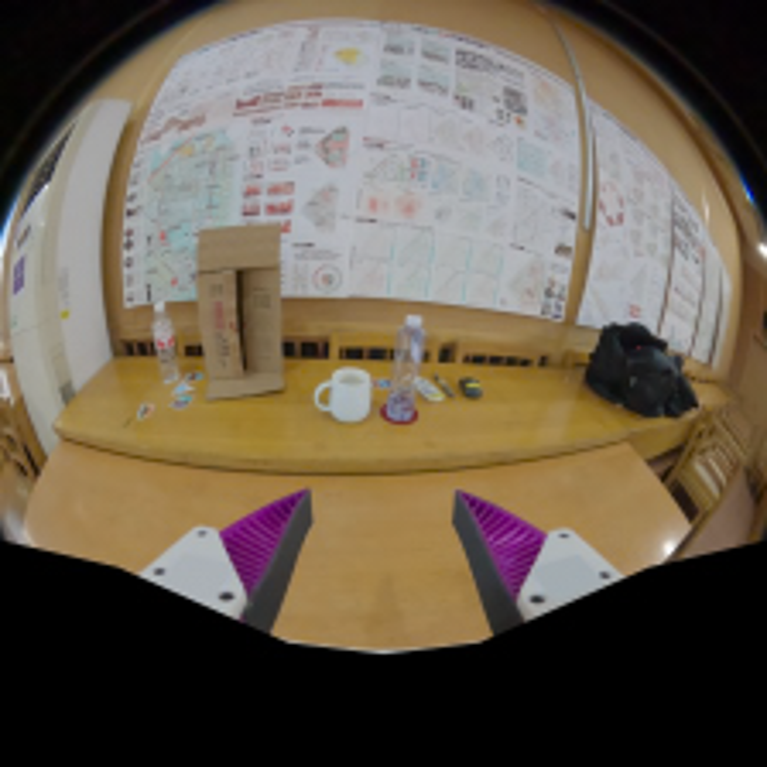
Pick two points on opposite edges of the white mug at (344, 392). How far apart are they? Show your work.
True span ~ 11.4 cm
Edge pixels: (344, 368), (344, 419)
Span in pixels = 419 - 368 = 51 px
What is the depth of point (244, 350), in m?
0.768
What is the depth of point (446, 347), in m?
1.015
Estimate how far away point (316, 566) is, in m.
0.389
